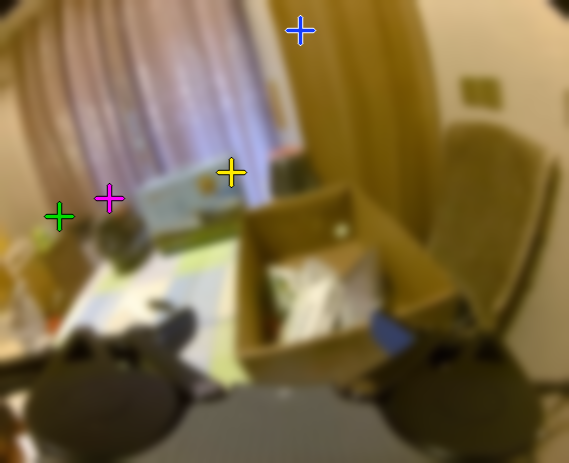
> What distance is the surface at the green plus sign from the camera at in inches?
approximately 59 inches
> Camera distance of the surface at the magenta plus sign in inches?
approximately 58 inches
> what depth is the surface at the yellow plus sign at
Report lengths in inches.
approximately 24 inches
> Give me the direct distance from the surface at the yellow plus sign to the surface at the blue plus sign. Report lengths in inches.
approximately 19 inches
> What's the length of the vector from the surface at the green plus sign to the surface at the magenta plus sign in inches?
approximately 23 inches
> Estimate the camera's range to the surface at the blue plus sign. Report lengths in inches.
approximately 23 inches
